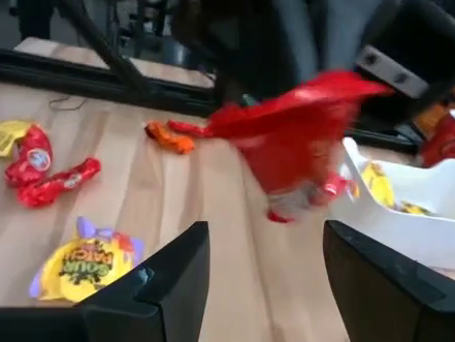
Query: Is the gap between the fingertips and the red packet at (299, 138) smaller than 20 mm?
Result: no
